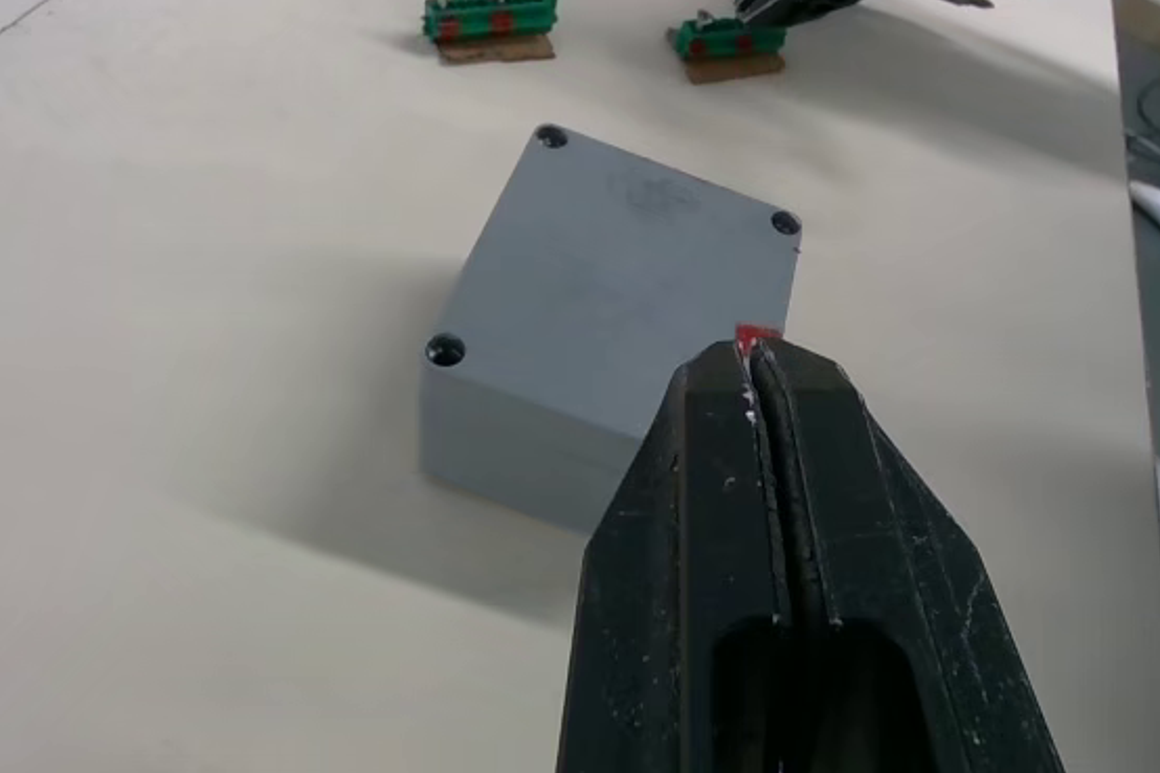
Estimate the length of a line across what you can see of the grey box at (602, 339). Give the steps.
True size ~ 9.2 cm
Opposite edges: (536, 514), (668, 168)
Size in the image = sqrt((668 - 536)**2 + (514 - 168)**2) = 370 px
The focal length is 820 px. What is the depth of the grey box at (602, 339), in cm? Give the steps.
Depth = focal length * true size / size in the image = 820 * 9.2 / 370 = 20.4 cm
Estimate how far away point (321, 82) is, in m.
0.265
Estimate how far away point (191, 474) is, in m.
0.183
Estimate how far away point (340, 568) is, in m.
0.180
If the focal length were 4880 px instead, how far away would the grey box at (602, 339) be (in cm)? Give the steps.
Depth = focal length * true size / size in the image = 4880 * 9.2 / 370 = 121.3 cm
